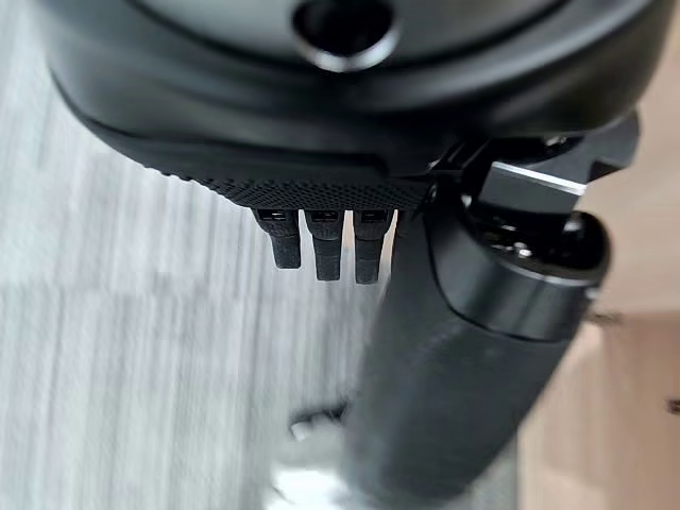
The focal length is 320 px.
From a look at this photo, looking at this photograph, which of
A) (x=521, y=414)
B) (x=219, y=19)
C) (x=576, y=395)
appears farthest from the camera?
(x=576, y=395)

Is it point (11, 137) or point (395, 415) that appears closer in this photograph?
point (395, 415)

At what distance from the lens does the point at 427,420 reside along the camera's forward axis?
6.5 cm

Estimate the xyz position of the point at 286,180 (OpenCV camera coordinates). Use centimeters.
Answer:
(-1.4, -1.8, 6.7)

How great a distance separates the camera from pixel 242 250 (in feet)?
1.895

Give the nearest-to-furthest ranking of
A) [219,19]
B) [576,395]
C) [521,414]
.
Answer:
[219,19], [521,414], [576,395]

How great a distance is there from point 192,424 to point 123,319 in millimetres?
213

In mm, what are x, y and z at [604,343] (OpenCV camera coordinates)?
(406, 125, 525)

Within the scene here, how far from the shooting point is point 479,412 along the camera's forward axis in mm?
61

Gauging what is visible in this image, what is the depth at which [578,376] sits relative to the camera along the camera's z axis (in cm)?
52.2

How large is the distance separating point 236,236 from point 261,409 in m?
0.305

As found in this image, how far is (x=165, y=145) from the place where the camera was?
0.054 m

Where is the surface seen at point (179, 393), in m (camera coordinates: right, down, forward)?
(-0.297, 0.214, 0.546)

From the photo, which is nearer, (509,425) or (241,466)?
(509,425)

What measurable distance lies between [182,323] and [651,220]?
2.008 ft

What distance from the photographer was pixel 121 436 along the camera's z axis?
0.533 meters

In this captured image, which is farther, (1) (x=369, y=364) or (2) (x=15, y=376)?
(2) (x=15, y=376)

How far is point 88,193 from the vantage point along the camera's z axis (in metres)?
0.561

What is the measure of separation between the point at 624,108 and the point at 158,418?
26.55 inches

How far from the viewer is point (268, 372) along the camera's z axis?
56.1cm

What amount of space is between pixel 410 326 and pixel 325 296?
0.528m

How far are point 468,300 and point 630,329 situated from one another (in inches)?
25.65

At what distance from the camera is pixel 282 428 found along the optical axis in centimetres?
55.3
